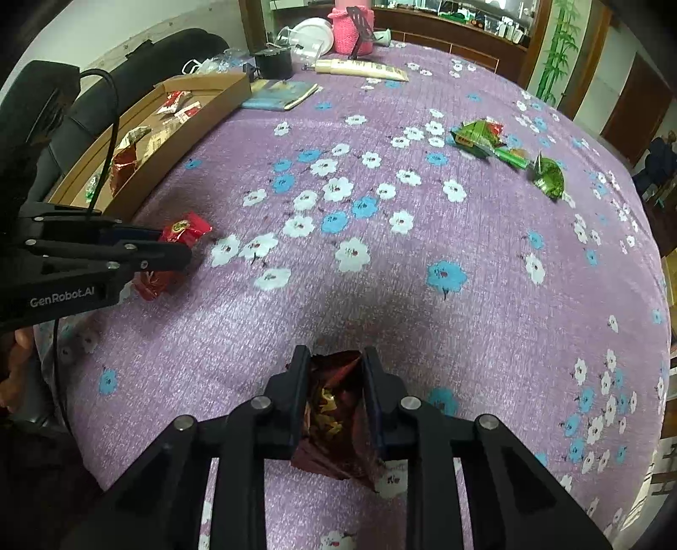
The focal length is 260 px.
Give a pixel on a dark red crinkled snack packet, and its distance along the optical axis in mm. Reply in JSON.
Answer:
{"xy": [336, 406], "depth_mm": 96}

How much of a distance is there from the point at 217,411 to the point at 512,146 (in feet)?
1.264

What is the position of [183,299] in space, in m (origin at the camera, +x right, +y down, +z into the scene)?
(-0.103, 0.009, 0.155)

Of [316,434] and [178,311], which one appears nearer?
[316,434]

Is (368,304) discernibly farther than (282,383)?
Yes

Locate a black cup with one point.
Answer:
(275, 63)

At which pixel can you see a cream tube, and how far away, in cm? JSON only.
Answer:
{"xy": [360, 69], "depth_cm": 28.4}

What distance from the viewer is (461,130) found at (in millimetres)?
198

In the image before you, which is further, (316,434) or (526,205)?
(526,205)

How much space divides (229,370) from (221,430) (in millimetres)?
73

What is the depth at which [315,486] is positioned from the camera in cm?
10.9

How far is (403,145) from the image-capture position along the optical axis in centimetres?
21.5

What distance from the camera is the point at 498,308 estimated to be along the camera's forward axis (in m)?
0.149

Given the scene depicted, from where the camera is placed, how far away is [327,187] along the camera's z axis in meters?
0.191

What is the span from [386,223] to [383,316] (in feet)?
0.224

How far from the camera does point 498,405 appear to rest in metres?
0.123

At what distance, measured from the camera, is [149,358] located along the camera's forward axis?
0.136 m

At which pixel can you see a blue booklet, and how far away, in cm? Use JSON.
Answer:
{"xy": [281, 94], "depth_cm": 26.4}

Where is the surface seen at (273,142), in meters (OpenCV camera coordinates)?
(-0.060, -0.141, 0.223)

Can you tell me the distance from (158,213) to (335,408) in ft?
0.726

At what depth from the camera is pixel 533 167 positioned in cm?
21.4
